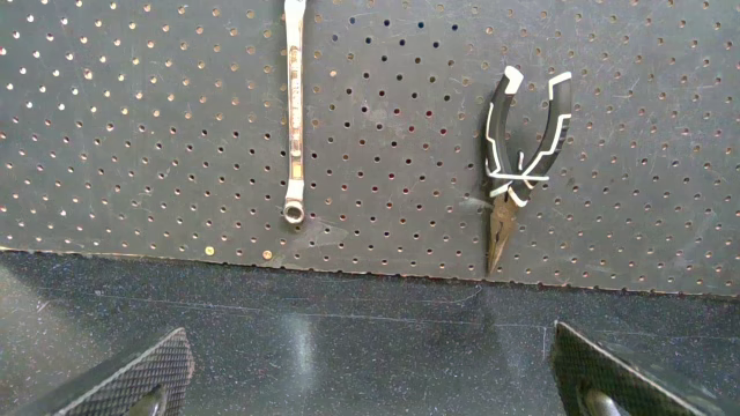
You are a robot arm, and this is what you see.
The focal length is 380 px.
Between the pegboard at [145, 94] and the pliers, my fingertips are closest to the pliers.
The forward offset of the wrench from the gripper's fingertips along the gripper's axis is 21 centimeters.
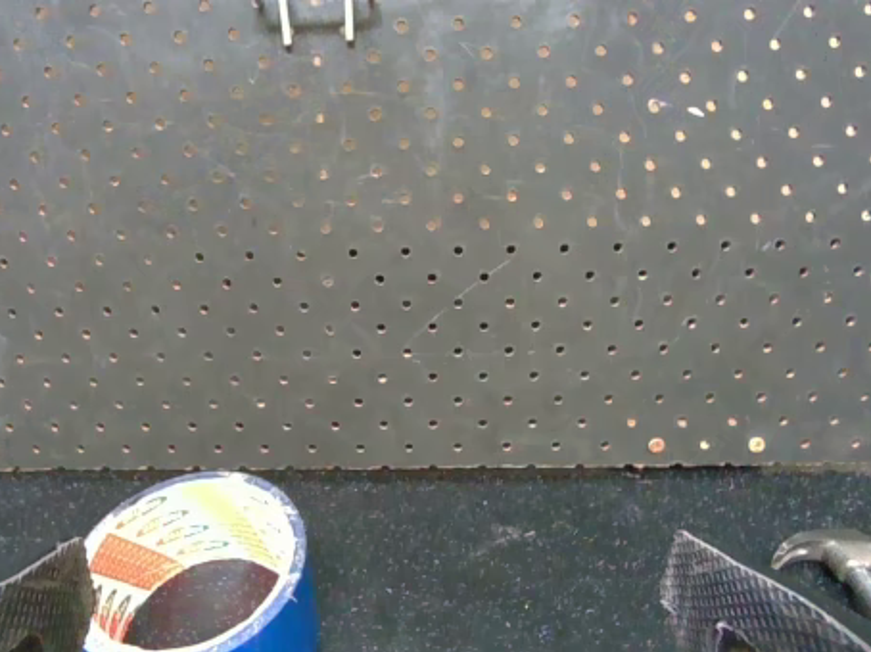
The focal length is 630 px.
Between the hammer at [856, 555] and the tape roll, my fingertips are closest to the tape roll.
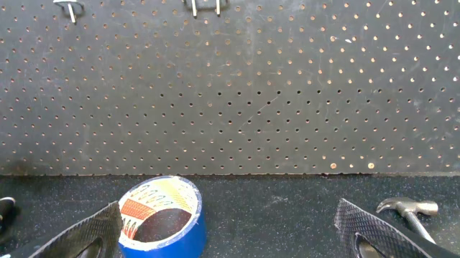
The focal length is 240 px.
Between the blue tape roll and the hammer, my fingertips are closest to the blue tape roll.
